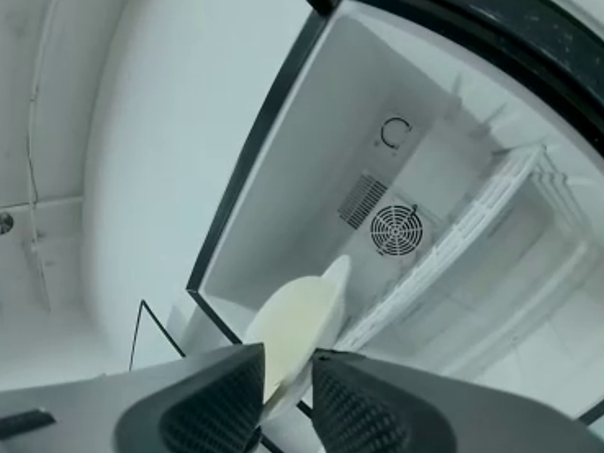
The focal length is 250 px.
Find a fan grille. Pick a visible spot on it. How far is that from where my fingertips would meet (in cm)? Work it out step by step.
Where the fingertips would meet: at (269, 341), depth ≈ 10.7 cm
Fan grille: at (395, 228), depth ≈ 36.4 cm
Forward = object depth − fingertip depth = 36.4 − 10.7 = 25.7 cm
Right of the fingertips ≈ 17.8 cm
Down from the fingertips ≈ -4.8 cm
Distance = √(forward² + right² + down²) = √(25.7² + 17.8² + (-4.8)²) = 31.6 cm
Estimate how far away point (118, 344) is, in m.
1.998
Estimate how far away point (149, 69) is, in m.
1.038
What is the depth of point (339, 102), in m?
0.248
